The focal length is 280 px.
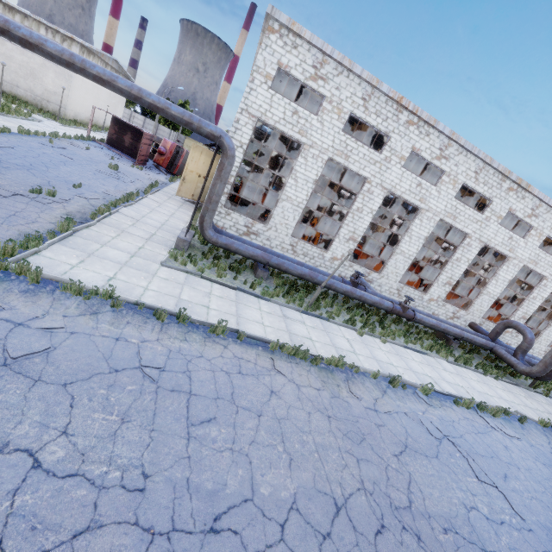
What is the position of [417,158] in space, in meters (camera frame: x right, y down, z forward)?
(11.06, -9.23, 21.64)

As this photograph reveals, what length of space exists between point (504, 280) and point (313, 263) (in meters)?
15.8

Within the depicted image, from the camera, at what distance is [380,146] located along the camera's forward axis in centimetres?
2656

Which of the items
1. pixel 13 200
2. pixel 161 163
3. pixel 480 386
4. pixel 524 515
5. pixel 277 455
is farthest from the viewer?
pixel 161 163

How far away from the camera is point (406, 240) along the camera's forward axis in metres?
19.0

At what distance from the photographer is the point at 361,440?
6809mm

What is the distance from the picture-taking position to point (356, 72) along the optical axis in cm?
1432

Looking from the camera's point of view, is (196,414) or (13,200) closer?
(196,414)

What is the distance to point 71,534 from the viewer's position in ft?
10.8

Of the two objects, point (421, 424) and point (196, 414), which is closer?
point (196, 414)

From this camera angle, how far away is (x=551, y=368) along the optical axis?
50.6 ft

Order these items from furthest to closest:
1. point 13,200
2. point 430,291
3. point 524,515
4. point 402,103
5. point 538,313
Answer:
1. point 538,313
2. point 430,291
3. point 402,103
4. point 13,200
5. point 524,515

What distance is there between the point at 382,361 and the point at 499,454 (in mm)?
4392

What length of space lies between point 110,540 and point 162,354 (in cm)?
344

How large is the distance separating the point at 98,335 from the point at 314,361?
5.92 meters

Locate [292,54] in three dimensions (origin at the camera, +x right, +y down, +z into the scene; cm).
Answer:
(84, -1110, 1385)

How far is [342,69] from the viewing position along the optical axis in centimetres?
1442

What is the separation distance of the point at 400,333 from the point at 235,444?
12.2 metres

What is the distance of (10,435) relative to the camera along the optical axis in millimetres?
3875

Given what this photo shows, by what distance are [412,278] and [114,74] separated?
23.8m

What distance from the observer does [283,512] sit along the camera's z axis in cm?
454

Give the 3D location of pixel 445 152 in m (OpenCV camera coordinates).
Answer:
(10.42, -7.61, 16.97)

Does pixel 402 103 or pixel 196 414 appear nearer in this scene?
pixel 196 414
